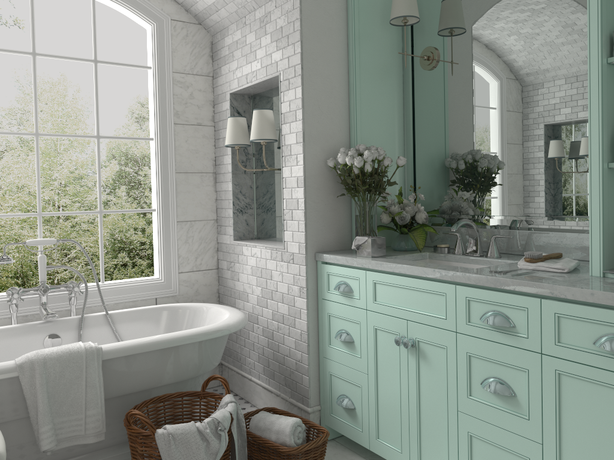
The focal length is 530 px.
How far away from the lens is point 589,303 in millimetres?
1907

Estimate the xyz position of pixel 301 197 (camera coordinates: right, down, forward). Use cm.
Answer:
(-3, -6, 318)

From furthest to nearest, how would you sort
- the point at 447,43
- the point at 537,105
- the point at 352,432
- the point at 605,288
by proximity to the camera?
the point at 447,43
the point at 352,432
the point at 537,105
the point at 605,288

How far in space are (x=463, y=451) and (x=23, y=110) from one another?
25.7 ft

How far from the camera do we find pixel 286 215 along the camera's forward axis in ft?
10.9

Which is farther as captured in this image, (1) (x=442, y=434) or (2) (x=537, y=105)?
(2) (x=537, y=105)

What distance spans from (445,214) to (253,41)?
1.72m

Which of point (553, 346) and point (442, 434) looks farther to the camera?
point (442, 434)

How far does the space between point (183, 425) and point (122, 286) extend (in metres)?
1.68

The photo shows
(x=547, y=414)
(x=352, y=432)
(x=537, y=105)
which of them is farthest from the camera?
(x=352, y=432)

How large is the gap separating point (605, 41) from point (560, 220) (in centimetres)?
93

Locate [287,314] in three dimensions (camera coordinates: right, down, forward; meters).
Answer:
(-0.12, 0.68, 3.36)

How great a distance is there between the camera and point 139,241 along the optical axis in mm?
8909

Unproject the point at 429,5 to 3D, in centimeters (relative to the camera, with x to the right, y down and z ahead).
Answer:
(77, -127, 335)

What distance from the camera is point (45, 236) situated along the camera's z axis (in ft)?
26.6

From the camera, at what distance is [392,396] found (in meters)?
2.71

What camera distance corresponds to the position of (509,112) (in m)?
2.91

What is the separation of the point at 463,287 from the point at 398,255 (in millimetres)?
697

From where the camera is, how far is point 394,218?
10.5ft

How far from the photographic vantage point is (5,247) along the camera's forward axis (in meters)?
3.19

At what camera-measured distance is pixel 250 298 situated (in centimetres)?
374

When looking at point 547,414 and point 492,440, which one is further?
point 492,440

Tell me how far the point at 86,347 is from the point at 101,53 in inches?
280
